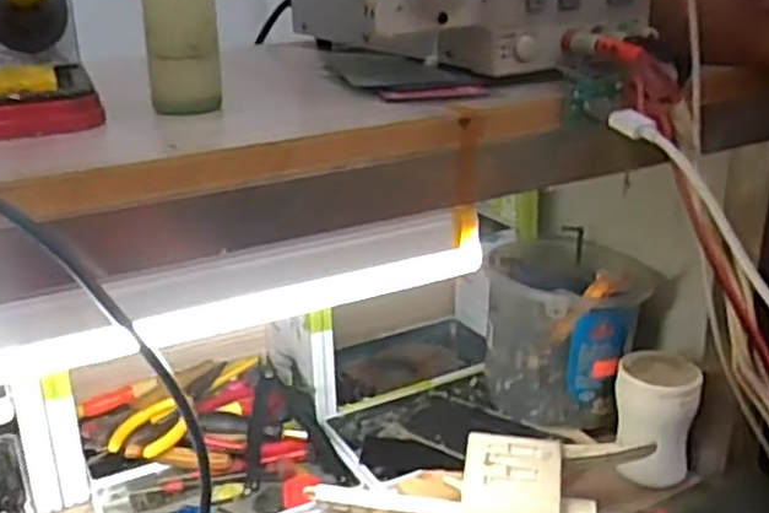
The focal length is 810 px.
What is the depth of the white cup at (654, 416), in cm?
58.6
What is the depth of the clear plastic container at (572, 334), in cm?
64.6
